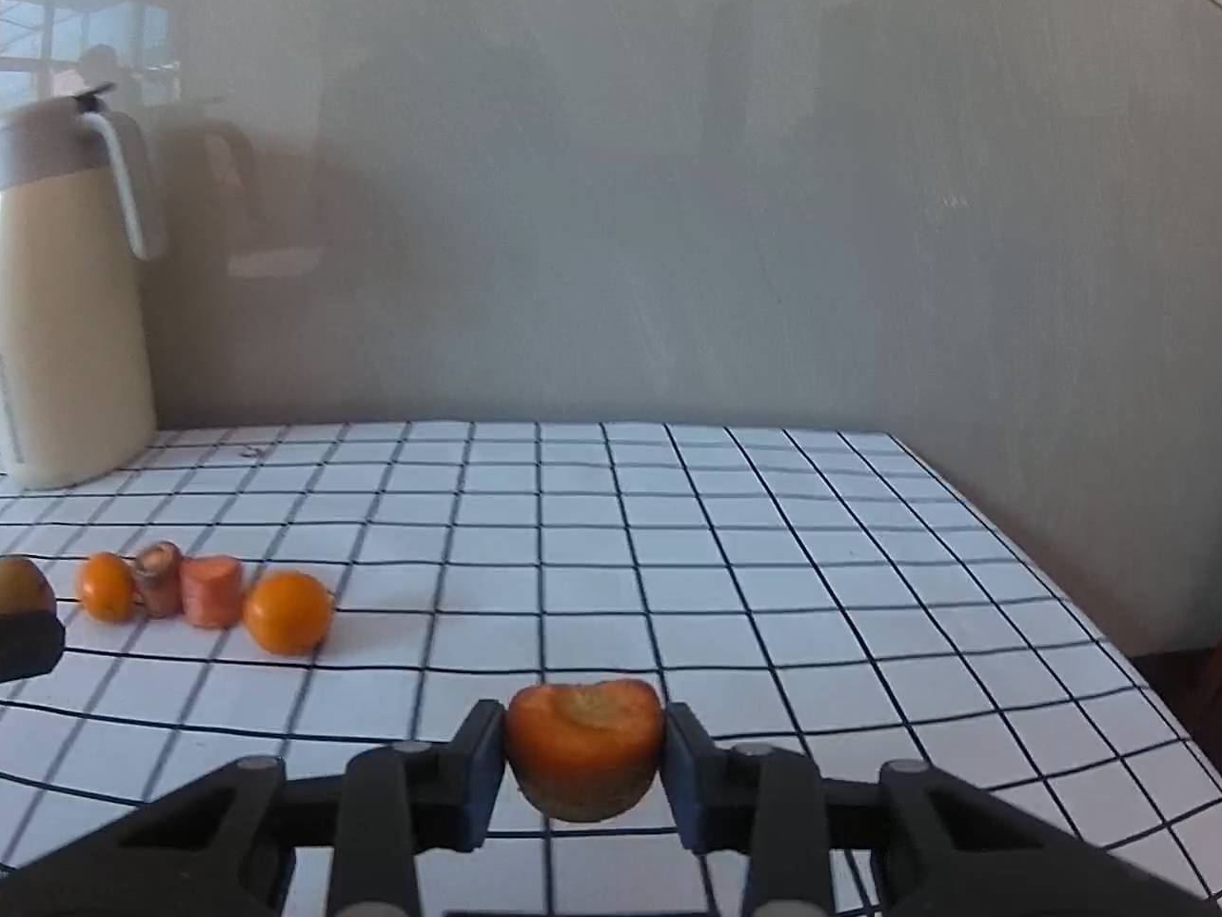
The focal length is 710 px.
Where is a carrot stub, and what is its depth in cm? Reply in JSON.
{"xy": [583, 747], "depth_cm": 13.0}
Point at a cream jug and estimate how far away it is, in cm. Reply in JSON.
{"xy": [63, 304], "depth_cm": 35.3}
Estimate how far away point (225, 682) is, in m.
0.263
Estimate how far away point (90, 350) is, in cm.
38.0
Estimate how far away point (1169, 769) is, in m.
0.221
